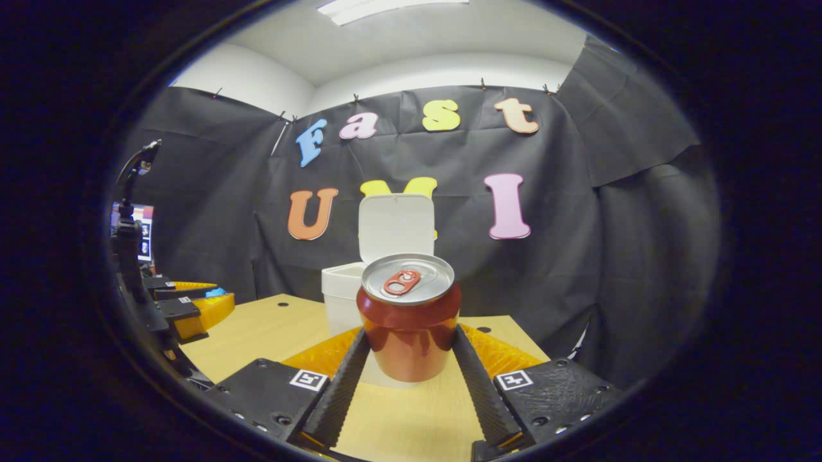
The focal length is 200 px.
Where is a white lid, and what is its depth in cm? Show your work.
Location: (395, 213)
Opposite edges: (358, 229), (433, 225)
Span in pixels = √((433 - 358)² + (229 - 225)²) = 75 px
True span ≈ 19.3 cm
Depth = focal length · true span / span in pixels = 200 · 19.3 / 75 = 51.5 cm
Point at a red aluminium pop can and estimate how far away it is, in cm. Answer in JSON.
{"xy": [409, 296], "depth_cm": 10.7}
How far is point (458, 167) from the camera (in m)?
0.829
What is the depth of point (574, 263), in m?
0.641
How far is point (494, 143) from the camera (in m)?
0.781
